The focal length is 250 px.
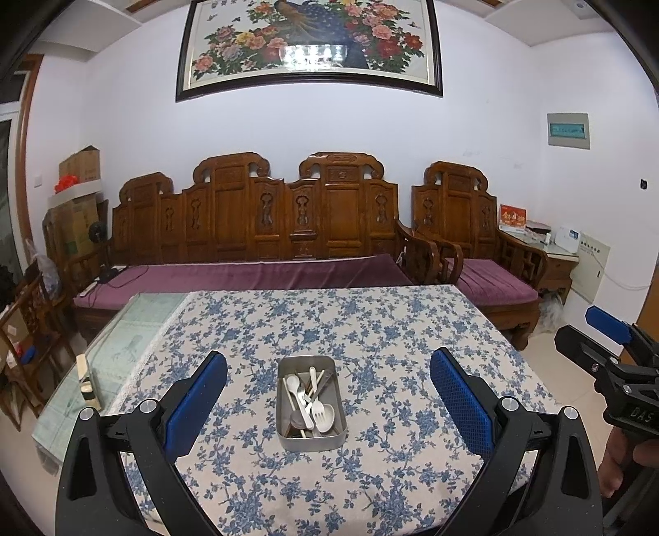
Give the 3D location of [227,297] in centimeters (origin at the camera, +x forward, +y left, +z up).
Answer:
(87.1, 37.0, -6.1)

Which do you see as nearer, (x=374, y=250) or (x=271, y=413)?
(x=271, y=413)

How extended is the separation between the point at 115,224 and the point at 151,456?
7.064 feet

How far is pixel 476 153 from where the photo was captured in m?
1.421

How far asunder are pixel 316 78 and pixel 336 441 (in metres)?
1.752

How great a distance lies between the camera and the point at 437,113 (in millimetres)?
1320

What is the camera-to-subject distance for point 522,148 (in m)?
1.375

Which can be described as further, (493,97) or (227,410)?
(493,97)

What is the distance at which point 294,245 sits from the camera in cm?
152.6

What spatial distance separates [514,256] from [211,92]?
2283 mm

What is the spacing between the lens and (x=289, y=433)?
39.5 cm

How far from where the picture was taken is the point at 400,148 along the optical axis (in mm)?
1427

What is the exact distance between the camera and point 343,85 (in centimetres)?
124.4

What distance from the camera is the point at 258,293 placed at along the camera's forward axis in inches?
35.68

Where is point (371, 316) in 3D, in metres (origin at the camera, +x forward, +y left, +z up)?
(0.783, -0.133, -0.112)

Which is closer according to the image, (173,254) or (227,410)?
(227,410)

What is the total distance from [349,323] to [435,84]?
5.444 ft
